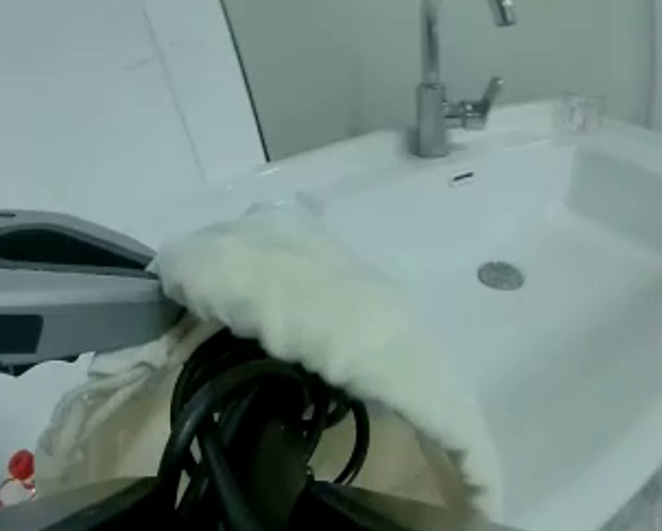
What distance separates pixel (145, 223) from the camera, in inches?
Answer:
17.8 inches
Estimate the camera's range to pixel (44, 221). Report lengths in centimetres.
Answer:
12.5 centimetres
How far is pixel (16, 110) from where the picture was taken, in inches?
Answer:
12.1 inches
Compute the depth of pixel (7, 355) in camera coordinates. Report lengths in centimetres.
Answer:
8.2 centimetres
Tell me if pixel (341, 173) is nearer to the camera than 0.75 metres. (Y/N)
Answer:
Y
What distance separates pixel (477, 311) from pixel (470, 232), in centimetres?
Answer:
14.4 centimetres
